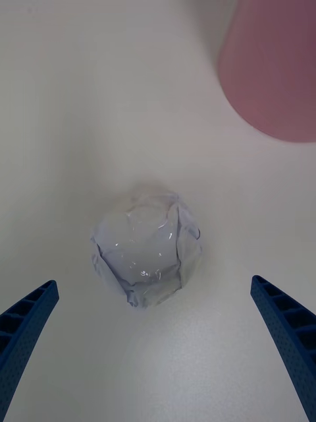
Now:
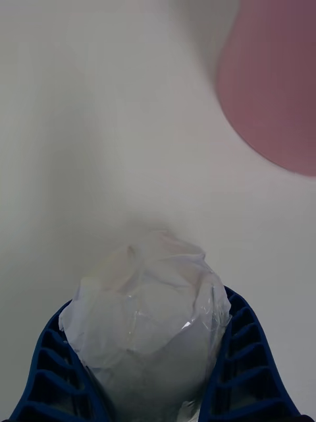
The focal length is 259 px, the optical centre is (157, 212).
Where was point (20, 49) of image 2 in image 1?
[61, 38]
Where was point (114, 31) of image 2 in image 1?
[135, 23]
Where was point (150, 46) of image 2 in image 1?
[164, 35]
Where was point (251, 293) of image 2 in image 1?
[238, 226]
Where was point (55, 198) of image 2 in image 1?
[93, 155]
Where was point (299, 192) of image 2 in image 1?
[280, 153]
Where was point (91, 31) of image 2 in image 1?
[117, 22]
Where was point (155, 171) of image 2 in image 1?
[167, 136]
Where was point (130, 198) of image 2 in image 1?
[148, 156]
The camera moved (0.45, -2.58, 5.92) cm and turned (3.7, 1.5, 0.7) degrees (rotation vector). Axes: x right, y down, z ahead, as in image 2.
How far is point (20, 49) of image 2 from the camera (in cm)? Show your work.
Same point in image 1: (61, 38)
Lens distortion: small
Without the rotation = (61, 38) rotated by (-3.7, -1.5, -0.7) degrees = (55, 61)
Parallax in x = 55 − 20 = 35 px
Pixels from centre = 55 − 157 = -102 px
Depth = (focal length × move right − pixels from centre × move ahead) / parallax = (259 × 0.45 − (-102) × 5.92) / 35 = (116.55 − (-603.84)) / 35 = 720.39 / 35 = 20.6 cm
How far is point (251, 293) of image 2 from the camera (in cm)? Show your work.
Same point in image 1: (238, 226)
Lens distortion: small
Without the rotation = (238, 226) rotated by (-3.7, -1.5, -0.7) degrees = (231, 242)
Parallax in y = 242 − 293 = -51 px
Pixels from centre = 242 − 212 = 30 px
Depth = (focal length × move down − pixels from centre × move ahead) / parallax = (259 × (-2.58) − 30 × 5.92) / (-51) = (-668.22 − 177.6) / (-51) = -845.82 / (-51) = 16.6 cm
